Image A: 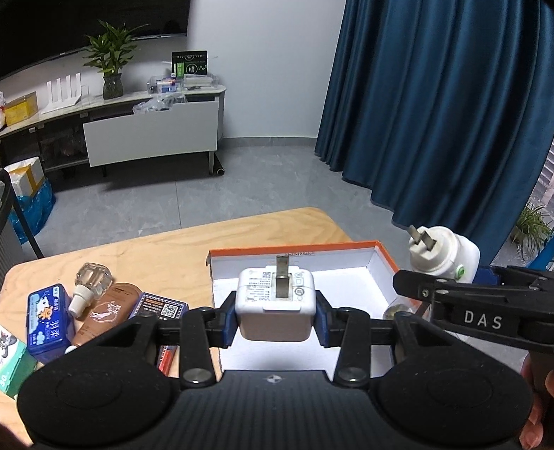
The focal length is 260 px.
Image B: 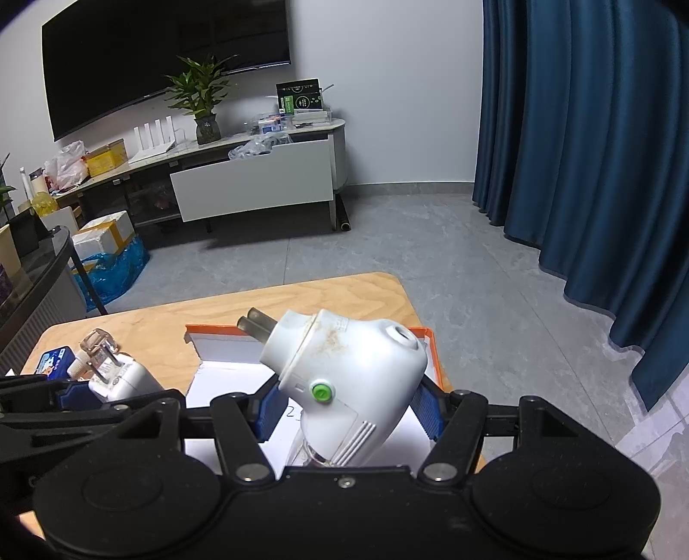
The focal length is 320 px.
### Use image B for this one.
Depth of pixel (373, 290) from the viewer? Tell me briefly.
Close to 38.6 centimetres.

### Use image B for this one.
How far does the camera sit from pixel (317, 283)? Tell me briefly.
Close to 40.3 centimetres.

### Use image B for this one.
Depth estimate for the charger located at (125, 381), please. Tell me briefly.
Roughly 12.6 centimetres.

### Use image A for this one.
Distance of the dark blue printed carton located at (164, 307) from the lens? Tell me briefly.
Estimated at 25.2 centimetres.

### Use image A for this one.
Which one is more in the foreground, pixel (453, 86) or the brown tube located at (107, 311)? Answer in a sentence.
The brown tube located at (107, 311) is closest.

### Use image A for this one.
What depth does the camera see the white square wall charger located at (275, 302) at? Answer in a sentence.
The depth is 11.7 centimetres.

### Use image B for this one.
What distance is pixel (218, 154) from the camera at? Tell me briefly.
About 107.5 centimetres.

